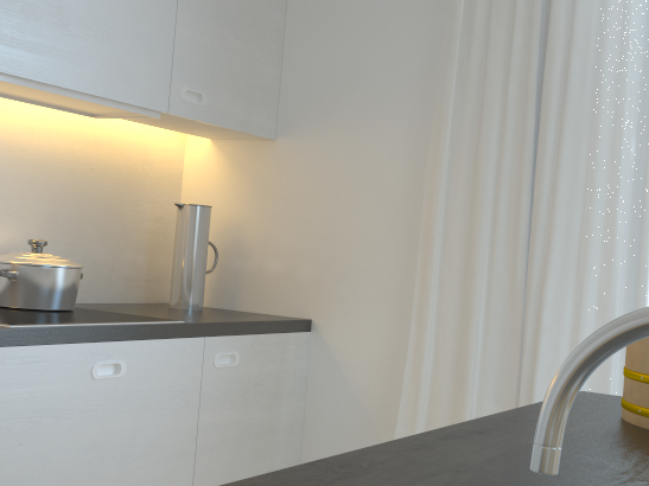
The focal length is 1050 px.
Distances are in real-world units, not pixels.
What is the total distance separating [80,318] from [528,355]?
126 cm

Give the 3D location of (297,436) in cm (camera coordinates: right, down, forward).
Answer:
(-9, 64, 348)

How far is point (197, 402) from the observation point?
2.98 metres

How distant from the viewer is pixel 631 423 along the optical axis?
5.34 ft

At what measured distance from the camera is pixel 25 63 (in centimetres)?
259

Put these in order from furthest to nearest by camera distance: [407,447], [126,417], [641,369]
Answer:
1. [126,417]
2. [641,369]
3. [407,447]

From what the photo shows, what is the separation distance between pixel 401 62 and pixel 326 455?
131cm

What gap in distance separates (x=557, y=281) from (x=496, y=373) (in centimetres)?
33

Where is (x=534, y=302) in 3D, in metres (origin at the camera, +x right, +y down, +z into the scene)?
(0.60, 0.17, 3.02)

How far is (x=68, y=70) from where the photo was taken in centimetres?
272

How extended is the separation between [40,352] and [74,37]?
852 millimetres

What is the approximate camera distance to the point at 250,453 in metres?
3.24

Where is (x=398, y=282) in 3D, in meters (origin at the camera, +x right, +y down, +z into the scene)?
(0.23, 0.13, 3.36)

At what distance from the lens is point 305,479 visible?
1039mm

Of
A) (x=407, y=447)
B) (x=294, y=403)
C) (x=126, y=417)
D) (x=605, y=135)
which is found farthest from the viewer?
(x=294, y=403)

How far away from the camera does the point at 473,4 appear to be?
322 centimetres

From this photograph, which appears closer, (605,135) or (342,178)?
(605,135)

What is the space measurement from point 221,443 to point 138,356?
1.64 ft

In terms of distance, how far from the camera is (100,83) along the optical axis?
283 cm

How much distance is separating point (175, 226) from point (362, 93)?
0.86 metres

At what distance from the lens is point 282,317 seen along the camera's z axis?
3520 millimetres

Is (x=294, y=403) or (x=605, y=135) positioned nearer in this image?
(x=605, y=135)

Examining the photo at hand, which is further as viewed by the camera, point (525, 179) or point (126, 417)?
point (525, 179)
